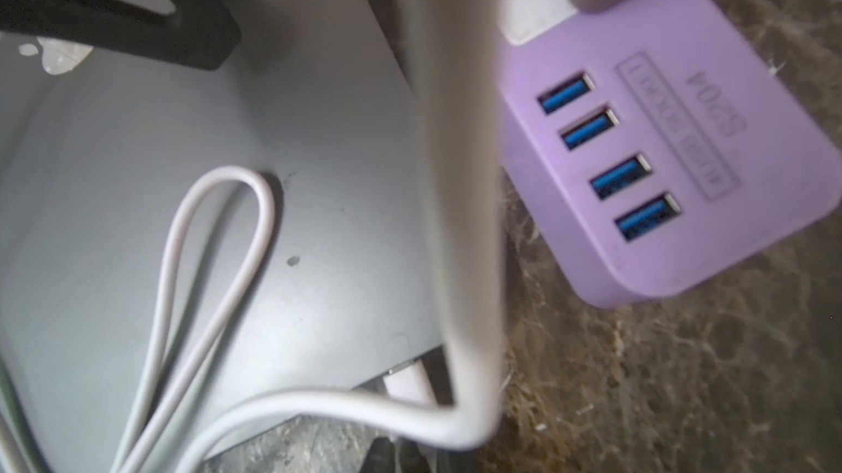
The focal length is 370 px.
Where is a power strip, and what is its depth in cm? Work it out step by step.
Pixel: (669, 161)
Opposite edges: (592, 14), (731, 265)
Size in the image = √((731 − 592)² + (265 − 14)²) = 287 px
Real size ≈ 5.9 cm
Distance from the camera = focal length × real size ÷ size in the image = 370 × 5.9 ÷ 287 = 7.6 cm
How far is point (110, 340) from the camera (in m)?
0.112
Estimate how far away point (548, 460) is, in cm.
9.8
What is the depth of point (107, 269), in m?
0.117
